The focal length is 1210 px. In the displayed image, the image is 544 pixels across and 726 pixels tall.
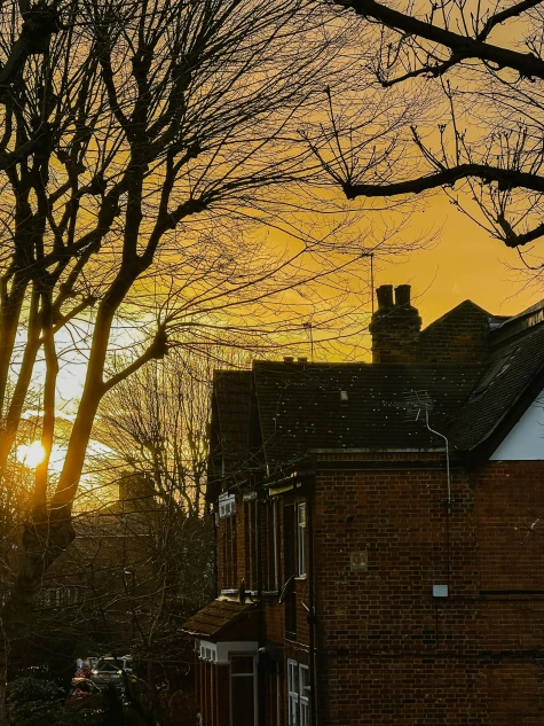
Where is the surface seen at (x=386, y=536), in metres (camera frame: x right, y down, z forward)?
(2.00, 3.02, 21.10)

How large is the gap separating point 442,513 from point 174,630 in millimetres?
14633

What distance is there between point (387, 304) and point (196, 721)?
11.9 m

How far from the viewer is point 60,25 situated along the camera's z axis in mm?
10097

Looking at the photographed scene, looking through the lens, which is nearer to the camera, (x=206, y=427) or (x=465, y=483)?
(x=465, y=483)

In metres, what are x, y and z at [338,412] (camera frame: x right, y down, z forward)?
(1.35, 1.00, 24.52)

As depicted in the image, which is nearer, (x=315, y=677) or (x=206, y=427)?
(x=315, y=677)

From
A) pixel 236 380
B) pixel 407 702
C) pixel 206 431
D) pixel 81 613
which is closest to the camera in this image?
pixel 81 613

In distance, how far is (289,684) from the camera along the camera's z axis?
23443mm

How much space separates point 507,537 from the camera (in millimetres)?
21016

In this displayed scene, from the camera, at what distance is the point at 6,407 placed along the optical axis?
15.6 metres

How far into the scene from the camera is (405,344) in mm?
27911

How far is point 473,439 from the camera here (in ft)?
71.2

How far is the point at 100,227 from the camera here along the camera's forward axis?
12486 millimetres

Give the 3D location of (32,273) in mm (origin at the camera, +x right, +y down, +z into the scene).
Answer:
(-2454, -916, 12393)

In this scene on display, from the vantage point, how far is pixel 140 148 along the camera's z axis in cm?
1209

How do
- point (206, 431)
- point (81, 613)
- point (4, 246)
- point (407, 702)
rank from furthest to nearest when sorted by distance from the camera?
point (206, 431) → point (407, 702) → point (81, 613) → point (4, 246)

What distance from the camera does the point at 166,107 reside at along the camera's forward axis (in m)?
12.6

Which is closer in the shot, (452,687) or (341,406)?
(452,687)

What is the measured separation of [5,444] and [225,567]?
2115 cm

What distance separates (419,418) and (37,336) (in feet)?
41.3

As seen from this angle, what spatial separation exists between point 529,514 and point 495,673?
278 centimetres

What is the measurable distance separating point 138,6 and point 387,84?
16.6 feet
